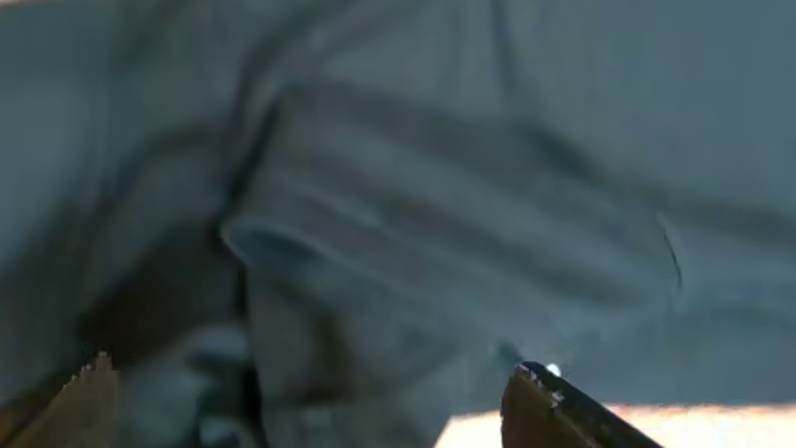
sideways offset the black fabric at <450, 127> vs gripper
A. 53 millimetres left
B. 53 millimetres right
B. 53 millimetres right
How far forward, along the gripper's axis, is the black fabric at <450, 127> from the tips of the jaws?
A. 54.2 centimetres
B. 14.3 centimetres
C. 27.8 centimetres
B. 14.3 centimetres
